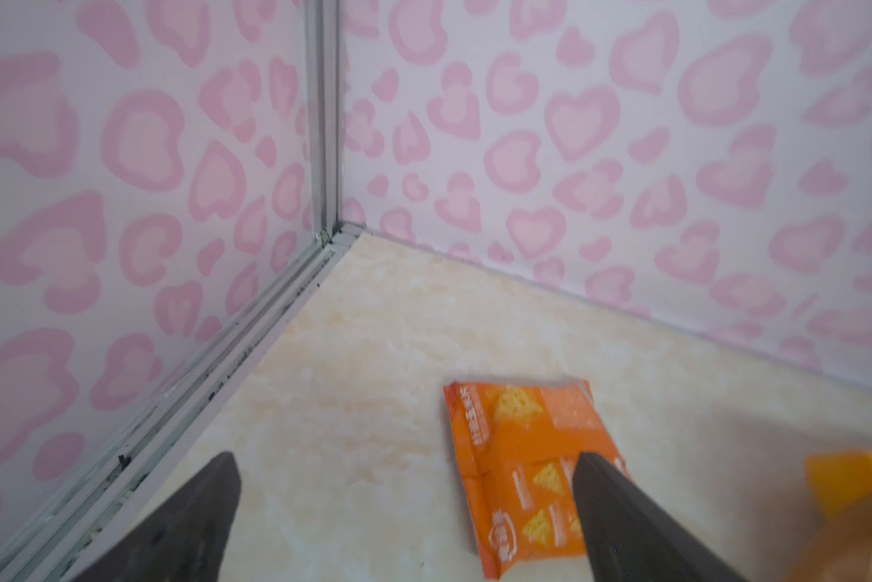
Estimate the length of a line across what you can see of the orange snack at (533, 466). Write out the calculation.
True size ≈ 12.1 cm
Edge pixels: (464, 483), (615, 447)
Size in pixels = √((615 - 464)² + (483 - 447)²) = 155 px
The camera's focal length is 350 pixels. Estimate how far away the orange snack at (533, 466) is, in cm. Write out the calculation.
Distance from the camera = focal length × true size / size in pixels = 350 × 12.1 / 155 = 27.3 cm
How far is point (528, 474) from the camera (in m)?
0.25
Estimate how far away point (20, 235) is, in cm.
21.1
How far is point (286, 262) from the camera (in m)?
0.50
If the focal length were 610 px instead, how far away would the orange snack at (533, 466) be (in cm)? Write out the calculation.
Distance from the camera = focal length × true size / size in pixels = 610 × 12.1 / 155 = 47.6 cm
